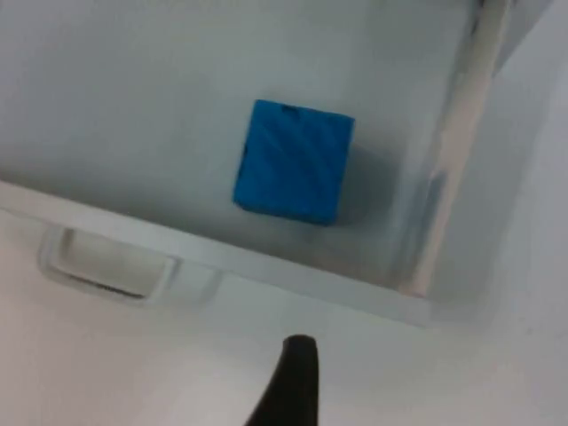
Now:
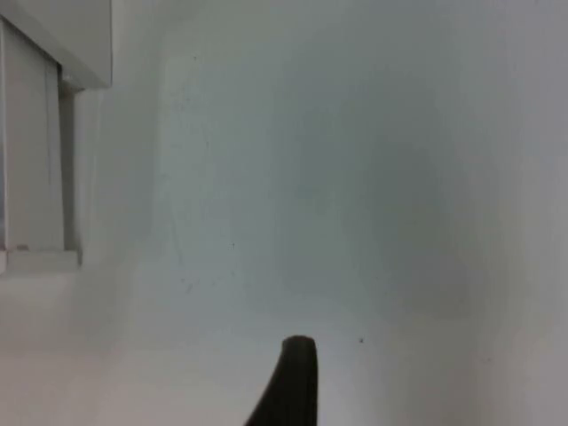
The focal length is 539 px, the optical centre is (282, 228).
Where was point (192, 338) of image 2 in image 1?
[513, 387]
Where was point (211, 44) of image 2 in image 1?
out of view
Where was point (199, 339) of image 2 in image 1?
[522, 391]
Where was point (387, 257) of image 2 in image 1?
out of view
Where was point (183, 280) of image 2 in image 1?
[516, 317]
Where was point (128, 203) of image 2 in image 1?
[468, 208]
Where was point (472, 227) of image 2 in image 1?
out of view
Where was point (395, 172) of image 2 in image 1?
out of view
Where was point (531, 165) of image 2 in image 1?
out of view
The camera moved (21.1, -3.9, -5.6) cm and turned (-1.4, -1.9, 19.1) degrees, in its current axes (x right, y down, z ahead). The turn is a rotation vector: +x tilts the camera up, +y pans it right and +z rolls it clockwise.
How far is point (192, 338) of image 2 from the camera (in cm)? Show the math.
Match in image 1: (513, 387)
Lens distortion: small
Without the rotation = (513, 387) rotated by (1.4, 1.9, -19.1) degrees = (571, 288)
Shift in x = 571 - 192 = 379 px
Pixels from centre = 571 - 282 = 289 px
Depth = (focal length * move right - pixels from centre * move ahead) / shift = (539 * 21.1 - 289 * (-5.6)) / 379 = (11372.9 - (-1618.4)) / 379 = 12991.3 / 379 = 34.3 cm
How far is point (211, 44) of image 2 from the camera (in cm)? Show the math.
Match in image 1: out of view, so can't triangulate
Depth ≈ 37.9 cm
